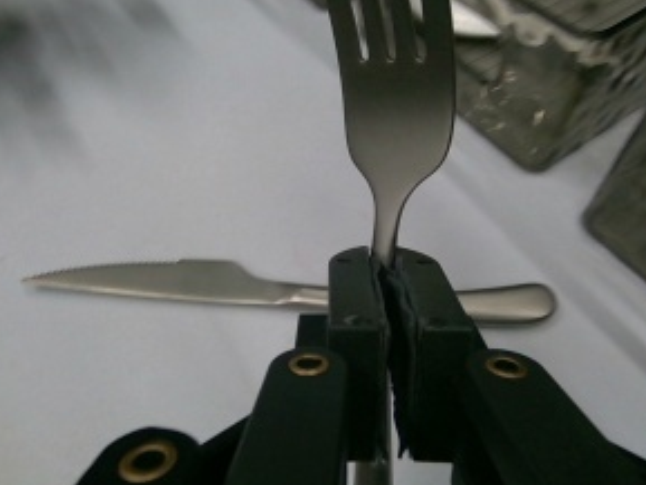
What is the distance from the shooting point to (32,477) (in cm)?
18.1

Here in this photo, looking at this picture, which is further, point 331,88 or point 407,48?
point 331,88

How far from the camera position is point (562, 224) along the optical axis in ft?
0.72

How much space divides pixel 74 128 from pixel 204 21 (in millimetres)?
114

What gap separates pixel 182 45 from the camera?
1.035 ft

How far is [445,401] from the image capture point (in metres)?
0.07

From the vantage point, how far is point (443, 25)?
0.08 m

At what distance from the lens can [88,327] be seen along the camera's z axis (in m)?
0.21

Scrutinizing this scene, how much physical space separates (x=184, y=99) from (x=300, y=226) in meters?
0.12

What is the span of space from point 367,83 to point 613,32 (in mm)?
143

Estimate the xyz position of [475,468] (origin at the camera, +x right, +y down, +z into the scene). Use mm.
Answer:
(21, 31, 66)

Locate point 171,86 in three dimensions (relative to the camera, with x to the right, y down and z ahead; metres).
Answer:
(-0.091, -0.094, 0.295)

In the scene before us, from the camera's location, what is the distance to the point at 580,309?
0.20 metres

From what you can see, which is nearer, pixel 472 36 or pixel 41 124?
pixel 472 36

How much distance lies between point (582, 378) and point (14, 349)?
23.4cm

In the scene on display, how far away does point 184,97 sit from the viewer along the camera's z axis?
0.947 ft

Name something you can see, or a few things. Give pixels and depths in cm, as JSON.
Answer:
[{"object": "metal fork", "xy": [396, 106], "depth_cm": 8.4}, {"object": "knife", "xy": [193, 282], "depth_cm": 21.6}]

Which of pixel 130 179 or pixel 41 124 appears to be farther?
pixel 41 124
